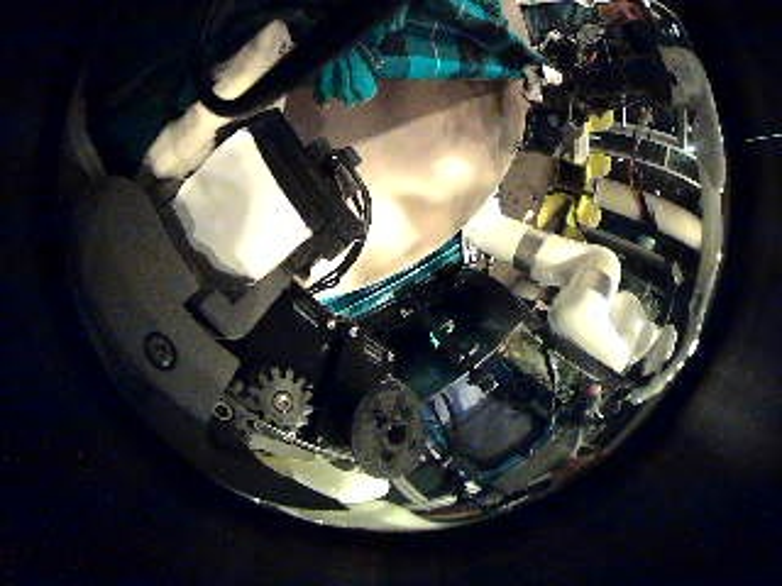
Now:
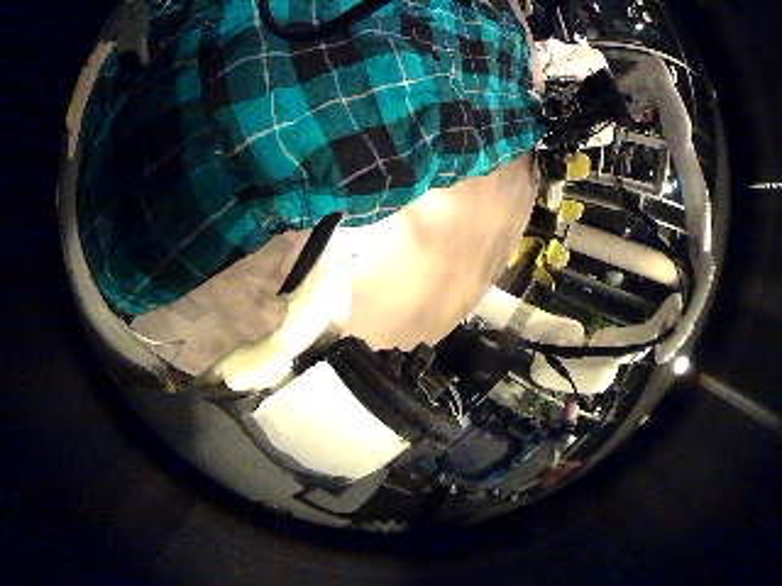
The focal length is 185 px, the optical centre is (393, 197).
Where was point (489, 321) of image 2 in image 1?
[497, 255]
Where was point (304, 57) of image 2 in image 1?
out of view
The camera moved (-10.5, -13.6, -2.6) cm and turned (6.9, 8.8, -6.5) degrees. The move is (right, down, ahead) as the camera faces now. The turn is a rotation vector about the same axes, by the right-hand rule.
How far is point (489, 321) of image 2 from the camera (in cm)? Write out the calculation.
In image 1: (497, 255)
Lens distortion: too large to triangulate
Depth by eye ≈ 38.4 cm
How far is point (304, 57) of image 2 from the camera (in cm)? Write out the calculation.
In image 1: out of view, so can't triangulate
Depth by eye ≈ 8.2 cm
